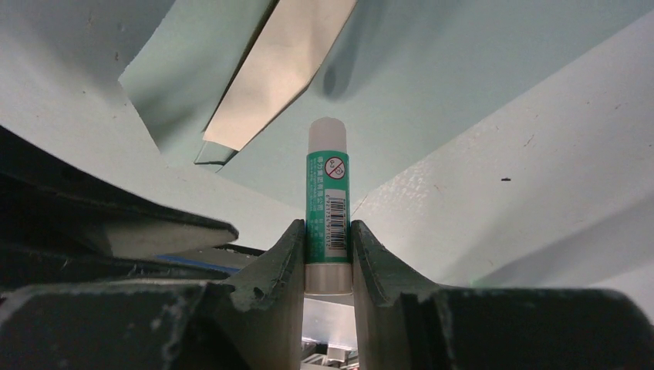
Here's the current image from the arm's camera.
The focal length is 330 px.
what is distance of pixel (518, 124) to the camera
Its depth is about 166 mm.
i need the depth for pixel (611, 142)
About 169 mm.
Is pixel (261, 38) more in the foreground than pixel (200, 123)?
Yes
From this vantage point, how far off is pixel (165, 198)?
Somewhere near 282 mm.
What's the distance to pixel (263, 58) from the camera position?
I'd estimate 151 mm.
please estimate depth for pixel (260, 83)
The camera is 164 mm from pixel (260, 83).
